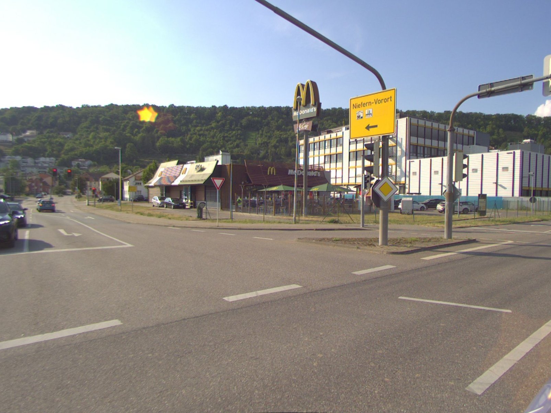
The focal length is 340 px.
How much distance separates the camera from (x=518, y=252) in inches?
389

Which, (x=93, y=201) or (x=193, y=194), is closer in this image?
(x=193, y=194)

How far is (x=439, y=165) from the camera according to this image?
63.9 meters

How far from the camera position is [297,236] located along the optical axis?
15.4 m

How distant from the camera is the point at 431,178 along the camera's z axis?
6544 cm

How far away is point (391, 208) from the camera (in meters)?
43.3

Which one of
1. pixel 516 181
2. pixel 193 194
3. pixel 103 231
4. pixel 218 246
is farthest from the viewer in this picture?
pixel 516 181

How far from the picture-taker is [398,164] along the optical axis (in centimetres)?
7228

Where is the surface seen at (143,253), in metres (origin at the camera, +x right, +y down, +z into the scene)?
(-3.91, 1.34, 10.33)

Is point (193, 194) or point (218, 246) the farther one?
point (193, 194)

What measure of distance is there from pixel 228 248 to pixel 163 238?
15.7 ft

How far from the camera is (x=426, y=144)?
2874 inches

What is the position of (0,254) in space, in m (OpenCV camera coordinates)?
(-7.90, 1.34, 10.25)

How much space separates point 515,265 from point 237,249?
7729mm

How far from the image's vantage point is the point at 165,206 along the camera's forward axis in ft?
158

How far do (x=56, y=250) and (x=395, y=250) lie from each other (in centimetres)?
1041

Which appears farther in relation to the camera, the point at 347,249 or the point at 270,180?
the point at 270,180

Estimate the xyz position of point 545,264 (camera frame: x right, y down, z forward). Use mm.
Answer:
(6518, 1354, 7957)

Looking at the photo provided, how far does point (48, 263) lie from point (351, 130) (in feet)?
31.7

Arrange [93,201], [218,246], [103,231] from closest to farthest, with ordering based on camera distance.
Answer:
[218,246] → [103,231] → [93,201]

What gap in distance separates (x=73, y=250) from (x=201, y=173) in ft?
107

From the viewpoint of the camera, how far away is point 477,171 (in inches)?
2274

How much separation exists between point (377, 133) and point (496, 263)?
16.8 feet
